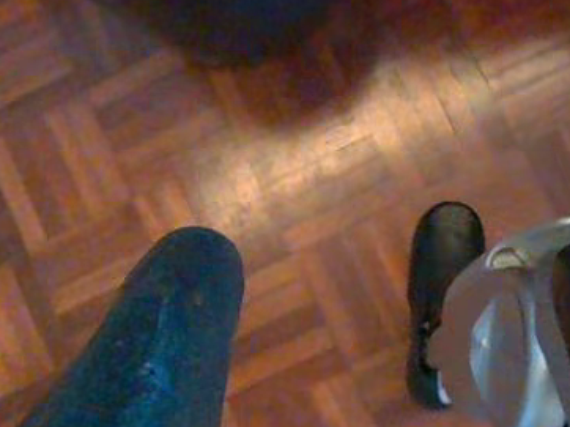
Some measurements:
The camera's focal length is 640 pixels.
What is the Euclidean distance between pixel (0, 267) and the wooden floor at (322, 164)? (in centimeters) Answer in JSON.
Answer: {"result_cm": 35.5}
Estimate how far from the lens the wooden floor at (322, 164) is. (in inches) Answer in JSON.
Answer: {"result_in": 25.3}
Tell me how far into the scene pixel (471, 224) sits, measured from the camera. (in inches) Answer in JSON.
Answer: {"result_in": 23.4}
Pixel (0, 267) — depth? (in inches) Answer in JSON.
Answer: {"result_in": 27.4}
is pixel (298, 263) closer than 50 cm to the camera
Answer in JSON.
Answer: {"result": false}
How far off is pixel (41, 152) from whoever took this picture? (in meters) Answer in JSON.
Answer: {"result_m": 0.698}
